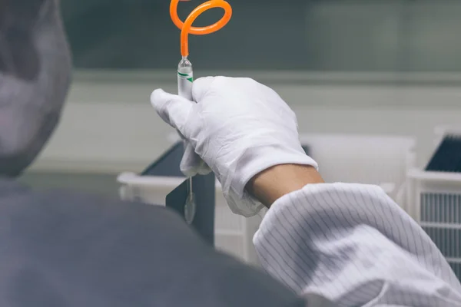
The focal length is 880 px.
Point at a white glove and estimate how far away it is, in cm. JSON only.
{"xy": [233, 133], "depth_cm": 72.7}
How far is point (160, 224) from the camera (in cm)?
48.7
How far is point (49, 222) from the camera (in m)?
0.482
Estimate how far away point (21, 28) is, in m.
0.595
